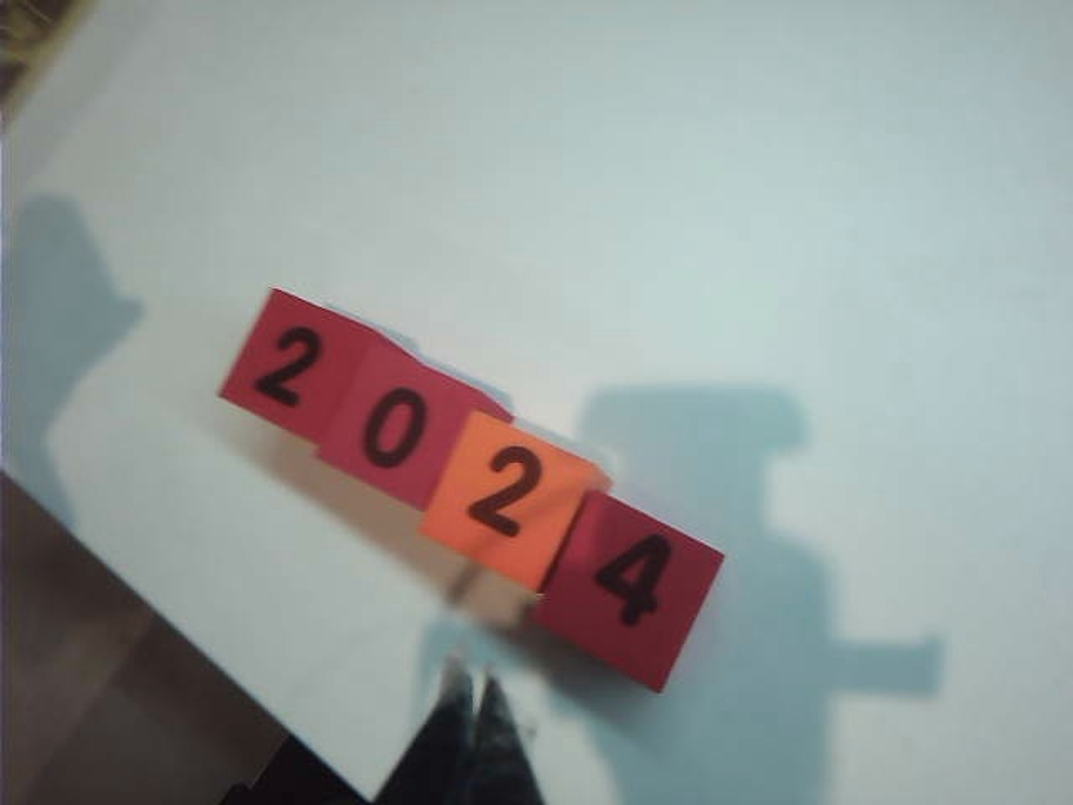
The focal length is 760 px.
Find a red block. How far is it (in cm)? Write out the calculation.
Position in the image: (631, 579)
Opposite edges: (559, 559), (693, 621)
Size in the image = √((693 − 559)² + (621 − 559)²) = 148 px
Physical size ≈ 4.9 cm
Distance = focal length × physical size ÷ size in the image = 760 × 4.9 ÷ 148 = 25.2 cm
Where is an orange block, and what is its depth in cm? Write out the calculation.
Position in the image: (508, 495)
Opposite edges: (483, 563), (544, 441)
Size in the image = √((544 − 483)² + (563 − 441)²) = 136 px
Physical size ≈ 4.8 cm
Distance = focal length × physical size ÷ size in the image = 760 × 4.8 ÷ 136 = 26.8 cm
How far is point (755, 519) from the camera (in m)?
0.30
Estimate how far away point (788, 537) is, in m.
0.30
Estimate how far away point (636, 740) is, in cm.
29.5
